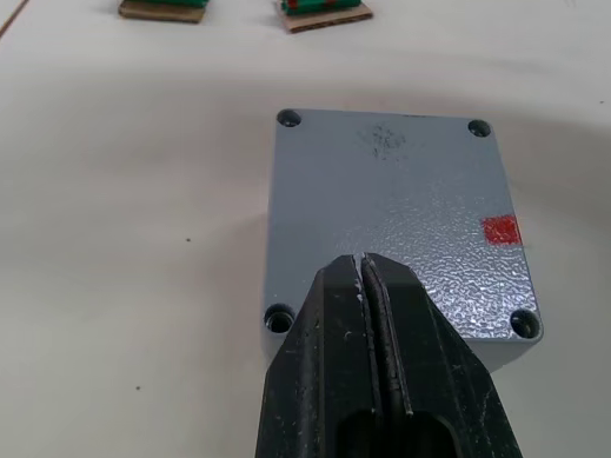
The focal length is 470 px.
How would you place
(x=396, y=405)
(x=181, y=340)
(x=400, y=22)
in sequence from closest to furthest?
(x=396, y=405), (x=181, y=340), (x=400, y=22)

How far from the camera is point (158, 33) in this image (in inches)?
9.70

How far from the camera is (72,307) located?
0.163 metres

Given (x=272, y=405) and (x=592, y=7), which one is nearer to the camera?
(x=272, y=405)

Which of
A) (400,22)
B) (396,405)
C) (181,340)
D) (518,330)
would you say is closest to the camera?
(396,405)

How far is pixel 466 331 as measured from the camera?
0.115 m

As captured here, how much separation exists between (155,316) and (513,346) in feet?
0.379

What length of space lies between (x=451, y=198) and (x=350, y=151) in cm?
3.4

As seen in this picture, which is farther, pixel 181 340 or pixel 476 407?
pixel 181 340

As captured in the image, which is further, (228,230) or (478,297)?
(228,230)

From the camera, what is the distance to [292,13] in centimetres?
25.5

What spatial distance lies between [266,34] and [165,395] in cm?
18.9

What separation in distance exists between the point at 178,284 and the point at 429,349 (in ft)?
0.404

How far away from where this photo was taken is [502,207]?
0.444ft

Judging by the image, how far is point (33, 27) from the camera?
0.802 feet

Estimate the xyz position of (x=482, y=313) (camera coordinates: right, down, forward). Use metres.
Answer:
(0.045, 0.022, 0.118)

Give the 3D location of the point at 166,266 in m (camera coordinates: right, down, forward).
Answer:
(-0.051, 0.014, 0.173)

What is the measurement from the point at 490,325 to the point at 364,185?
0.170ft

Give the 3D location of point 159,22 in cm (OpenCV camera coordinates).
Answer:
(-7.9, -11.1, 25.1)

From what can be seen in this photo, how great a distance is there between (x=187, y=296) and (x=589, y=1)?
303mm

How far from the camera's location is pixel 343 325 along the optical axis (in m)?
0.069

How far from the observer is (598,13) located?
0.281 metres

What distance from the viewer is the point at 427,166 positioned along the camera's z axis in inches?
5.56
